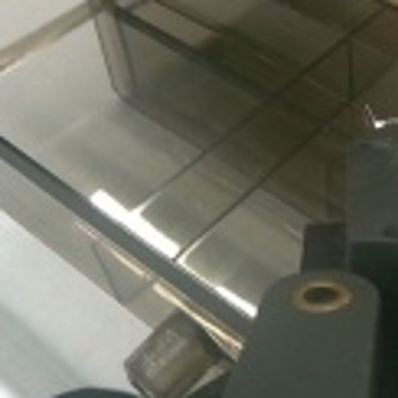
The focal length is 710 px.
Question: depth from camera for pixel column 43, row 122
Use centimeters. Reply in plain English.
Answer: In camera coordinates, pixel column 43, row 122 has a depth of 22.2 cm.

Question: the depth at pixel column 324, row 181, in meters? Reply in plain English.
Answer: Pixel column 324, row 181 lies at roughly 0.189 m from the camera.

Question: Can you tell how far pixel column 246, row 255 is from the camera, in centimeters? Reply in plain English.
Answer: The z-distance from the camera to pixel column 246, row 255 is 17.9 cm.

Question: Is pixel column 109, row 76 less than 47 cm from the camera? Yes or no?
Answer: yes

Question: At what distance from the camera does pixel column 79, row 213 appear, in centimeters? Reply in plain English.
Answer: The camera is separated from pixel column 79, row 213 by 11.0 cm.

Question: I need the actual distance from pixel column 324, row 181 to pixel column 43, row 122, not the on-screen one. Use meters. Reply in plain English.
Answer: The real-world distance between pixel column 324, row 181 and pixel column 43, row 122 is approximately 0.085 m.

